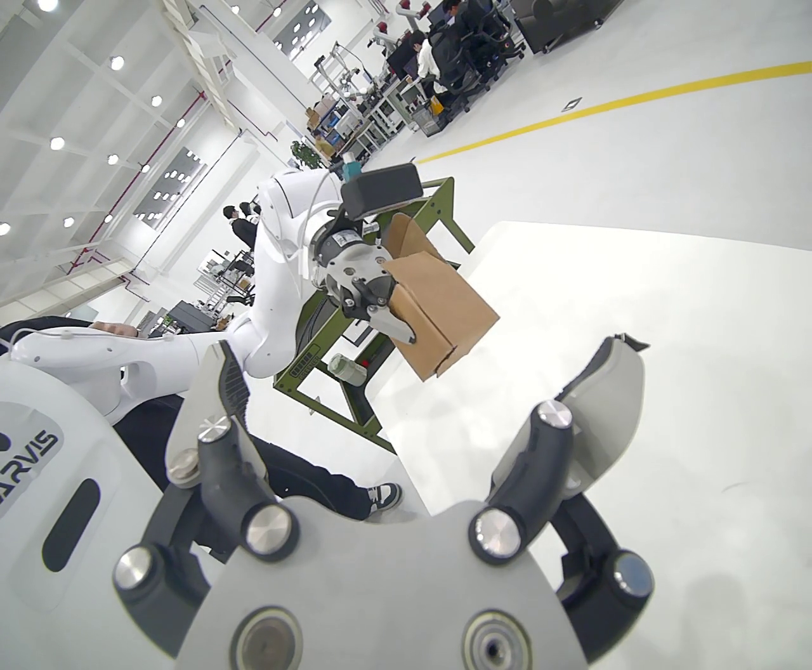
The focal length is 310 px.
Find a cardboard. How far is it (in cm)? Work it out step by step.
Position in the image: (446, 315)
Edges: (385, 264), (466, 354)
Span in pixels = sqrt((466 - 385)**2 + (354 - 264)**2) = 121 px
Physical span ~ 12.2 cm
Depth = focal length * physical span / span in pixels = 310 * 12.2 / 121 = 31.3 cm
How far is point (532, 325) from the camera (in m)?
0.558
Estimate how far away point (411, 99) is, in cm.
424.6
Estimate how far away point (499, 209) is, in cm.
213.2
